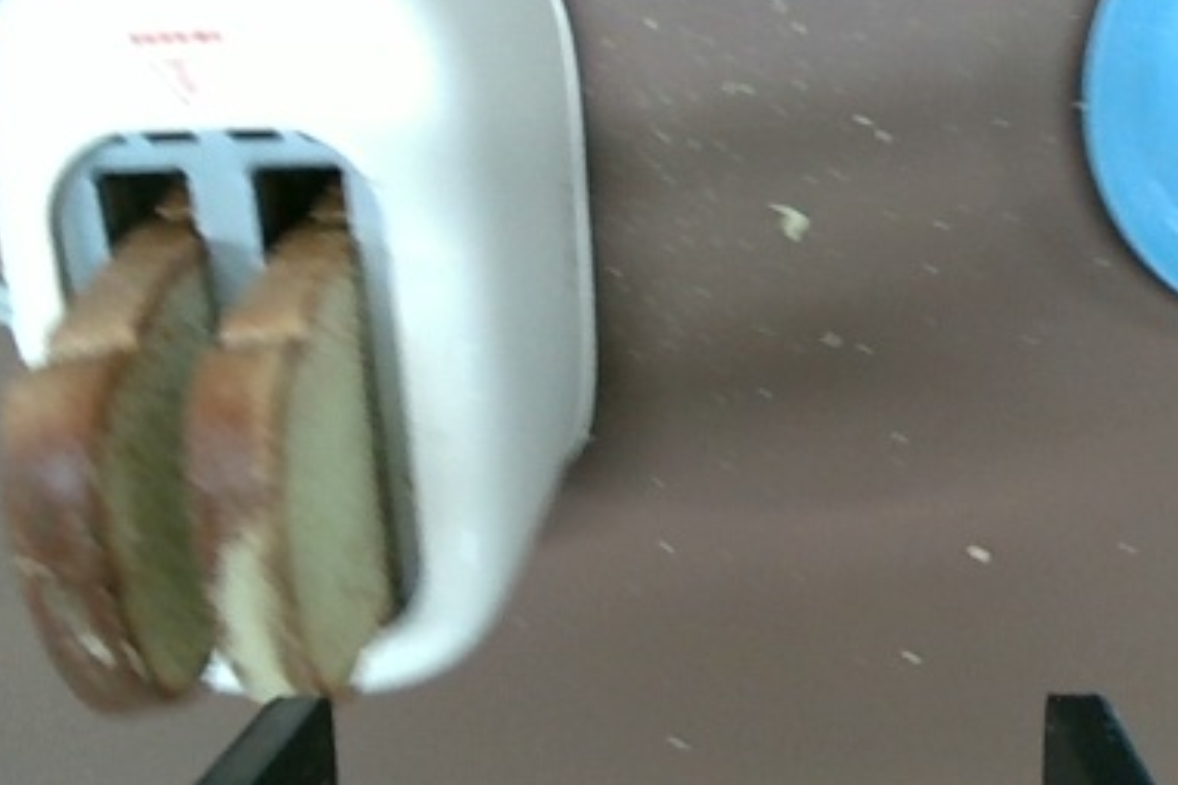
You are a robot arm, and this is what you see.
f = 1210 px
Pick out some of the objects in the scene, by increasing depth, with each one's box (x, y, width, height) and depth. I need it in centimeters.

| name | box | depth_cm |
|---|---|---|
| bread slice | [0, 211, 214, 500] | 25.8 |
| bread slice | [186, 199, 211, 502] | 26.2 |

